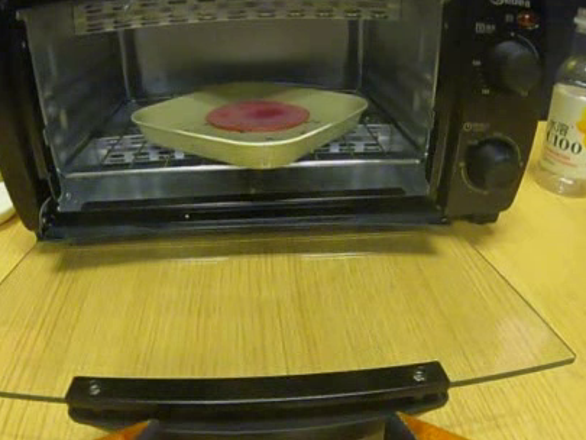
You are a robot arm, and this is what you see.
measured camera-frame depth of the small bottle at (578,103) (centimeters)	33.9
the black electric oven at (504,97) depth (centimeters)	25.0
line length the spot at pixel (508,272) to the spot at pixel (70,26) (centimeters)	34.1
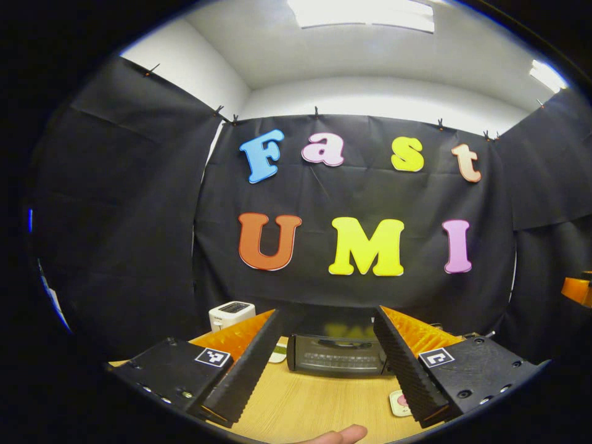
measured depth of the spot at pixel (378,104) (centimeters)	105.7
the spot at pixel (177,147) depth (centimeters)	81.9
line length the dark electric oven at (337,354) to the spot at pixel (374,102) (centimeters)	159.3
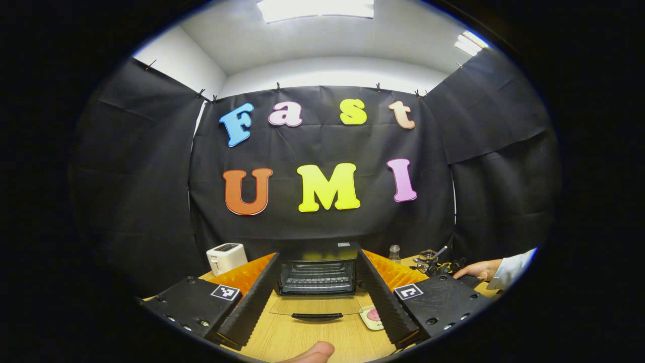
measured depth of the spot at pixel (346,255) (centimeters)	48.4
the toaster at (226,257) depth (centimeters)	52.0
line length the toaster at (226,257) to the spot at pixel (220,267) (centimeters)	6.9
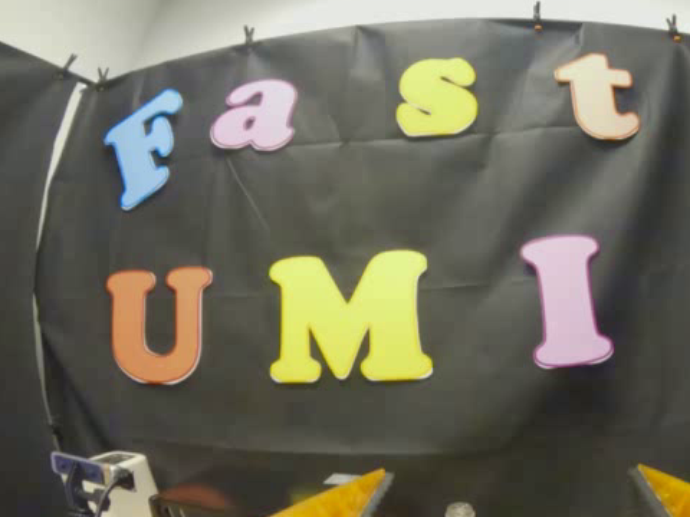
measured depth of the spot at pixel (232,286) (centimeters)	105.1
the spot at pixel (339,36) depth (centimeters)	115.2
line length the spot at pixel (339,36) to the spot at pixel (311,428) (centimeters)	111.4
